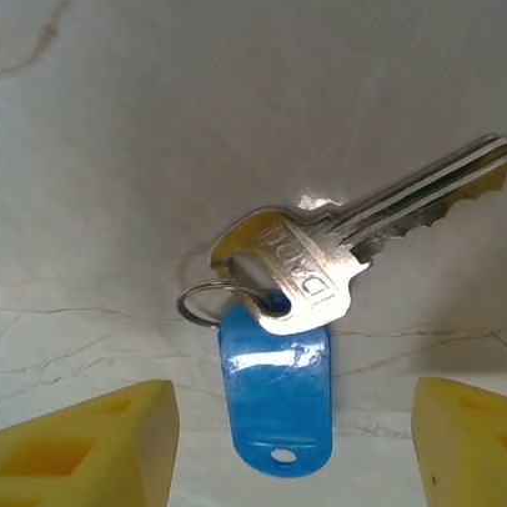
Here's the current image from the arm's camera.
Relative to the jaws, the side-to-side position of the blade at column 428, row 186 is 2.0 centimeters to the right.
In the tool frame, the blue tag at column 272, row 380 is offset from the fingertips by 0.4 centimeters to the left, 0.0 centimeters up and 0.6 centimeters forward.
In this camera frame, the fingers aim at the keys at column 289, row 267 once they move up.
Along where the gripper points, the separation between its tips and the keys at column 289, row 267 is 0.6 centimeters.
To face the blade at column 428, row 186 head-on, the arm should shift in its camera frame up.
